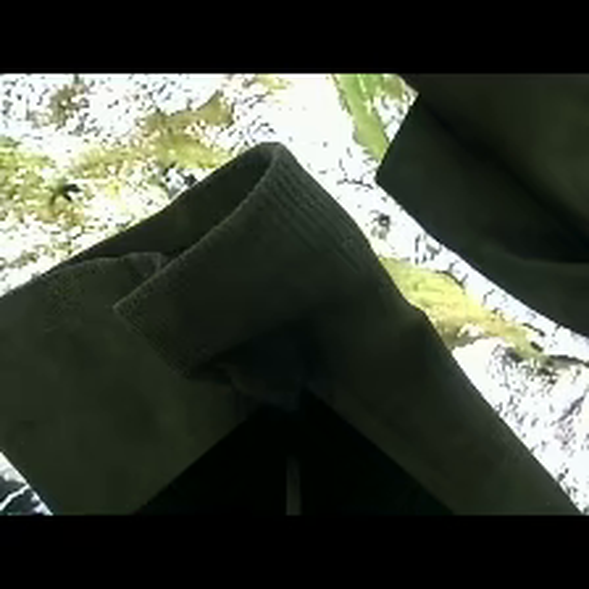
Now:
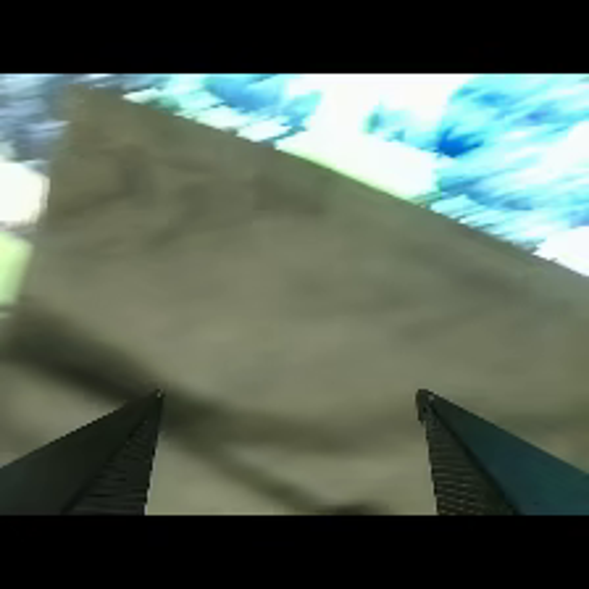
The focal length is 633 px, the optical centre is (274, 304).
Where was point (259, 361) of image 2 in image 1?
out of view
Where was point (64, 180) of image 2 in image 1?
out of view
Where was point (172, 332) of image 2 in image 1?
out of view
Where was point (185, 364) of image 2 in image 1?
out of view
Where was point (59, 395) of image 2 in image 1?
out of view
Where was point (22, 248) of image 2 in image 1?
out of view
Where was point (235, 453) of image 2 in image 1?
out of view
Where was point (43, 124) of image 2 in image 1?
out of view
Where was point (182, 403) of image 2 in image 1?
out of view
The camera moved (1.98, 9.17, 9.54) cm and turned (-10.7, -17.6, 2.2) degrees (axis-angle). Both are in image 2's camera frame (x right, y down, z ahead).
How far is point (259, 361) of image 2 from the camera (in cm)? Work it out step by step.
In image 1: out of view, so can't triangulate
Depth ≈ 26.7 cm
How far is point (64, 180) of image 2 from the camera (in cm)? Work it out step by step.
In image 1: out of view, so can't triangulate
Depth ≈ 27.3 cm
